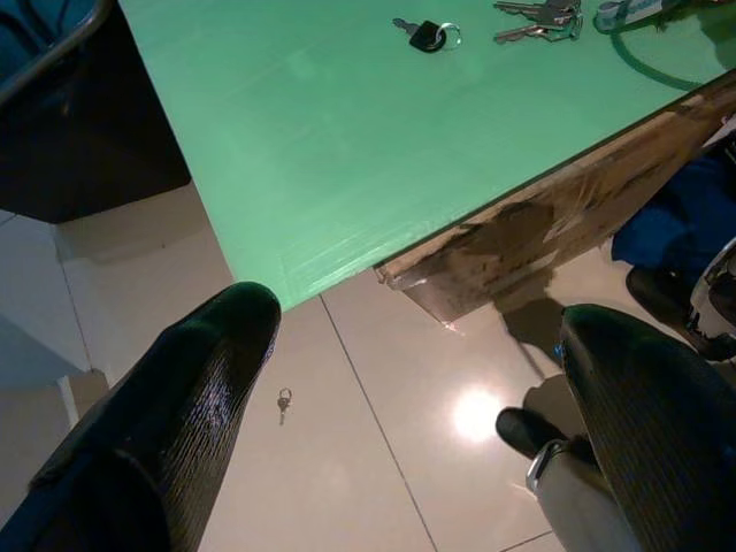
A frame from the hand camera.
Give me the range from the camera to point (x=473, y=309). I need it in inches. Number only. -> 29.7
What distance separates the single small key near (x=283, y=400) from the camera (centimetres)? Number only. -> 83.2
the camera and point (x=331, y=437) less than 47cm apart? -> No
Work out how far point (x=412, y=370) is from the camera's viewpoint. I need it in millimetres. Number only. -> 792
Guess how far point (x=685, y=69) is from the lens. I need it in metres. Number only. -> 0.271
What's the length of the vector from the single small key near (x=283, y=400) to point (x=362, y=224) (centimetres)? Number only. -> 60.9
